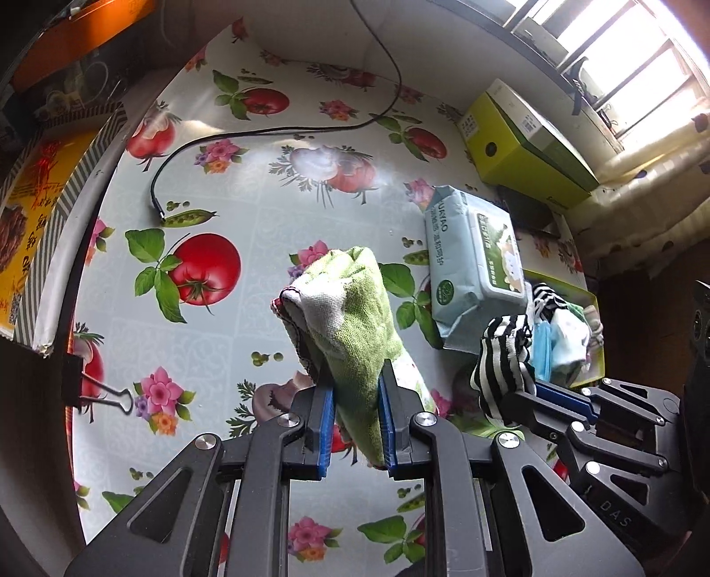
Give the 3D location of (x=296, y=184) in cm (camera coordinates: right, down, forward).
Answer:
(-5.9, -11.8, 26.4)

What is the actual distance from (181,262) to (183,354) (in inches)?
3.21

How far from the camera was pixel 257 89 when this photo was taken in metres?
0.289

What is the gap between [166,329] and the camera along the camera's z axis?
0.623ft

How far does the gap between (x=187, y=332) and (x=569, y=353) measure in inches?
15.72

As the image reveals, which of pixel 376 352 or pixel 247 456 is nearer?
pixel 247 456

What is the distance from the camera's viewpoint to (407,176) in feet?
1.042

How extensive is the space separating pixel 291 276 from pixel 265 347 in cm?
6.7

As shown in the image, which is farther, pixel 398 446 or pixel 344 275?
pixel 344 275

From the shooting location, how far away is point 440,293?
25.2 centimetres

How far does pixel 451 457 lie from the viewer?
2.43 inches

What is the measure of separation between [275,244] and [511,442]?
0.232m

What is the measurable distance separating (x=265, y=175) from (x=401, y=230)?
0.158 meters

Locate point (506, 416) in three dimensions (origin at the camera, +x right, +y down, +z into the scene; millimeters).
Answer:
(89, 69, 130)

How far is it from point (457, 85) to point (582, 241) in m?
0.473

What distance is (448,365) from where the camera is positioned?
10.25 inches

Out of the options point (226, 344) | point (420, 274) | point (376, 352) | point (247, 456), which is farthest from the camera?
point (420, 274)

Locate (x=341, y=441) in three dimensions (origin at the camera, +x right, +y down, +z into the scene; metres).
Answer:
(-0.010, 0.122, 0.209)

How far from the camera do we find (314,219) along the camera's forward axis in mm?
259

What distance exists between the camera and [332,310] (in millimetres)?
94

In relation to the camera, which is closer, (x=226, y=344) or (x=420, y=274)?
(x=226, y=344)

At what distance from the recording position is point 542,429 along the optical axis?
0.344ft

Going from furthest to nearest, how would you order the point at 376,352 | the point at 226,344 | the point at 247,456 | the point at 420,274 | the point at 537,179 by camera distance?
the point at 537,179, the point at 420,274, the point at 226,344, the point at 376,352, the point at 247,456
